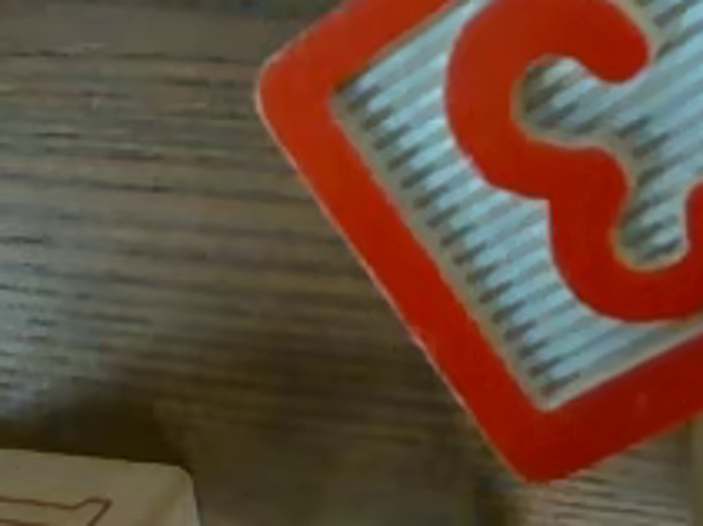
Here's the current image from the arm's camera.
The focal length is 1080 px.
1. Estimate the camera's range to pixel (x=184, y=141). Roughly is fine.
approx. 0.10 m
2. From where this photo was taken, how far away is pixel (x=178, y=168)? Roughly is fine.
approx. 0.10 m
3. What's the z-distance of pixel (x=221, y=104) from the camera? Roughly is fine.
approx. 0.10 m
4. Camera-to-pixel (x=28, y=58) range? Roughly is fine.
approx. 0.10 m
